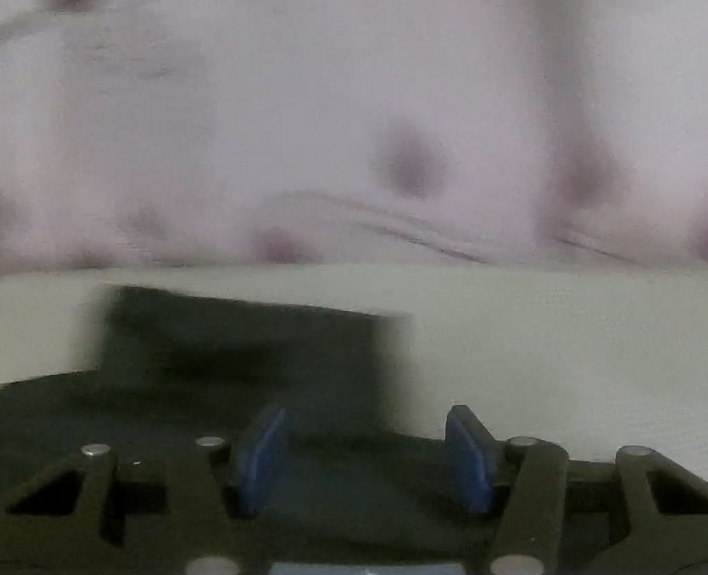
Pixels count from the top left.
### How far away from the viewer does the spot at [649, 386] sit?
The spot at [649, 386] sits about 335 millimetres away.

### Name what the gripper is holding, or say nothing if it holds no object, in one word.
Nothing

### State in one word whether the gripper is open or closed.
Open

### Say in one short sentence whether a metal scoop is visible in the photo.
No, there is no metal scoop in view.

